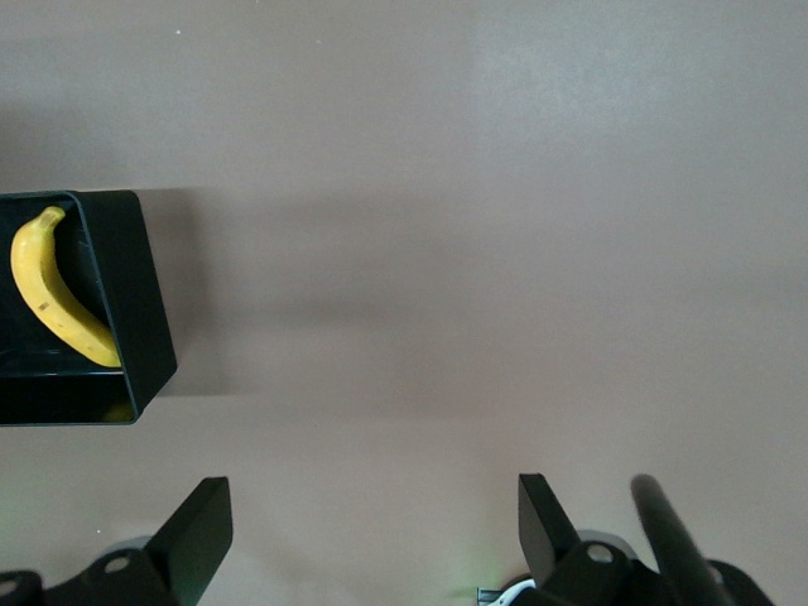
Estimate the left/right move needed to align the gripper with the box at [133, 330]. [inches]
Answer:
Should be 10.6 in left.
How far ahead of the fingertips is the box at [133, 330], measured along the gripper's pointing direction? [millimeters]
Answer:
Around 340 mm forward.
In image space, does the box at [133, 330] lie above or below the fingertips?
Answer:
The box at [133, 330] appears above the fingertips in the 2D image.
